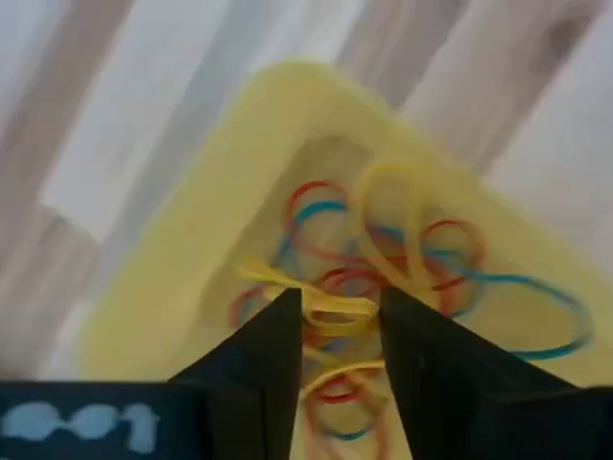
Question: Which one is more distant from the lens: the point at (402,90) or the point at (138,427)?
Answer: the point at (402,90)

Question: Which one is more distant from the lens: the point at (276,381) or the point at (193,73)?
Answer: the point at (193,73)

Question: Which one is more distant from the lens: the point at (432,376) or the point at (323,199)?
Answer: the point at (323,199)

